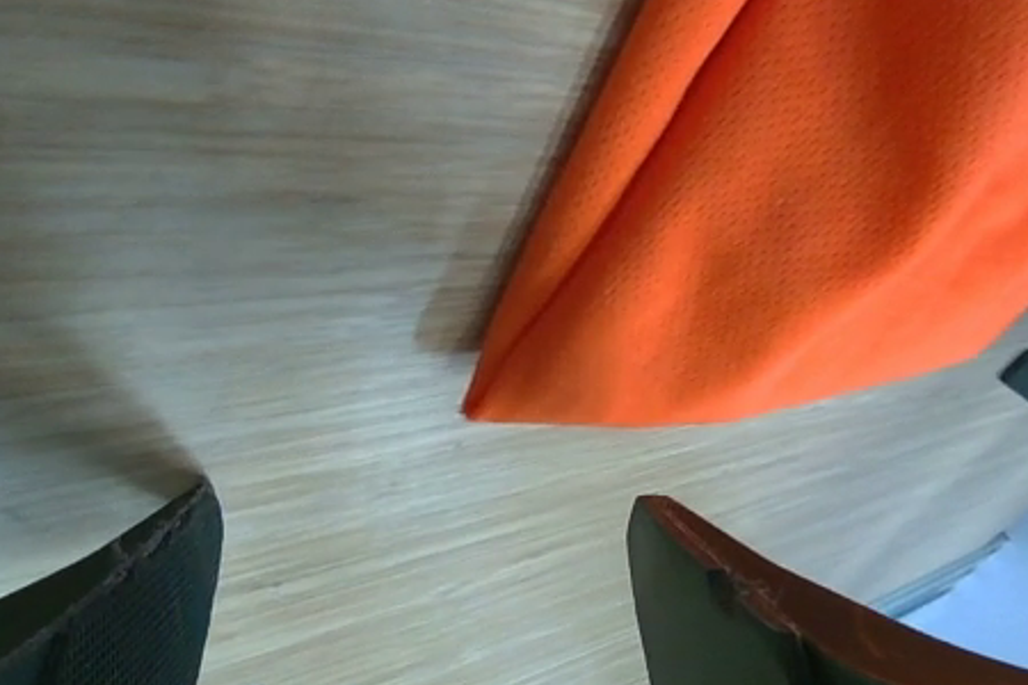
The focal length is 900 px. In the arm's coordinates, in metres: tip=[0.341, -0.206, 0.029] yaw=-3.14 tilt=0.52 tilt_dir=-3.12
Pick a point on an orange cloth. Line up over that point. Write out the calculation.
Orange cloth: pixel (892, 90)
Going straight down, the gripper lands at: (380, 427)
Offset right in the image ~ 0.067 m
Offset up in the image ~ 0.060 m
Image right, in the arm's axes = (cos(yaw), sin(yaw)) = (cos(-3.14), sin(-3.14)) = (-1.000, -0.002)
Image up, in the arm's axes = (-sin(yaw), cos(yaw)) = (0.002, -1.000)
Move = offset right * image right + offset up * image up = 0.067 * (-1.000, -0.002) + 0.060 * (0.002, -1.000) = (-0.067, -0.060) m
Target = tip + move = (0.341, -0.206) + (-0.067, -0.060) = (0.274, -0.266) m
Length of the move = sqrt((-0.067)**2 + (-0.060)**2) = 0.090 m
Lined up before the move (within 0.02 m)? 0.090 >= 0.02, so no
